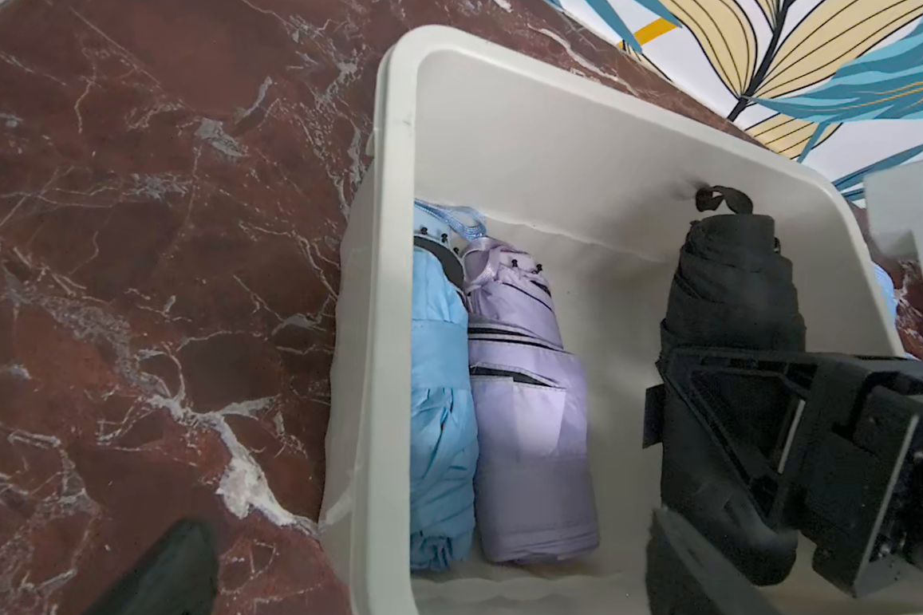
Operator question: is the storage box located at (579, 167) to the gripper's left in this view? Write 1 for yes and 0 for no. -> 0
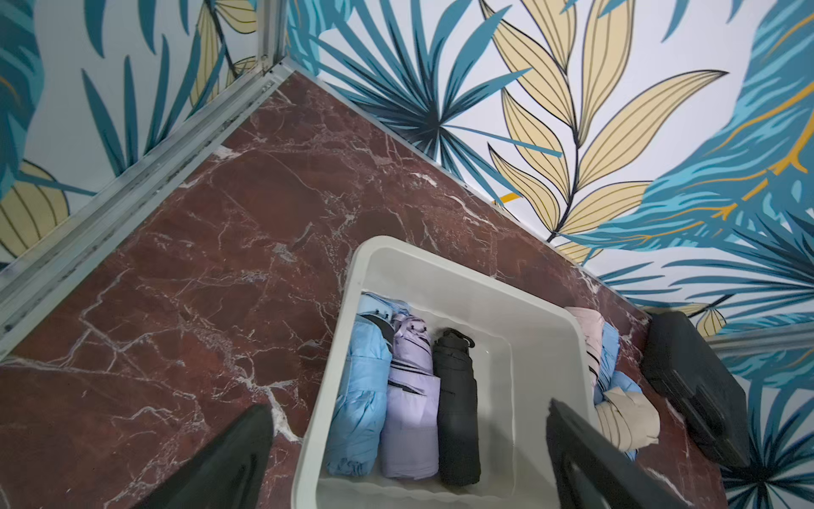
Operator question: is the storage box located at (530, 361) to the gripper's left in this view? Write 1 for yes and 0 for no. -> 0
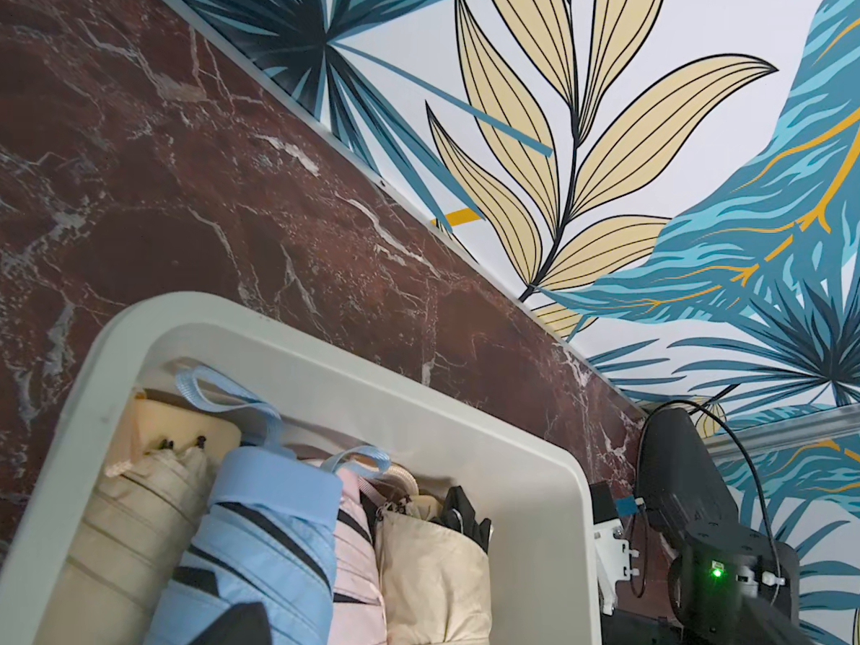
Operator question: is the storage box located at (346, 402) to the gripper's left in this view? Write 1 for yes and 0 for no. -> 1
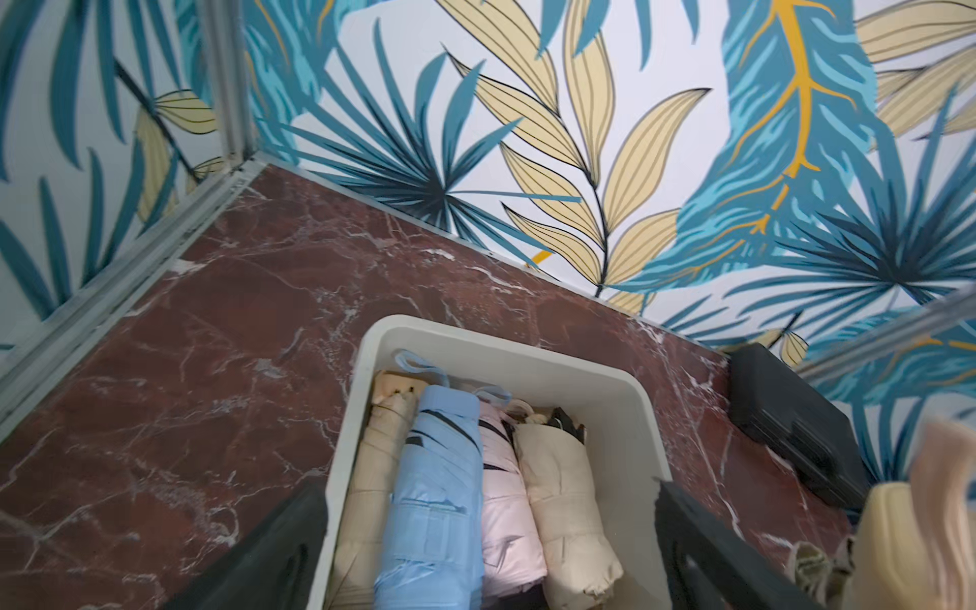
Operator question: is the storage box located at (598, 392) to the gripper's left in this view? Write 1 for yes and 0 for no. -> 0
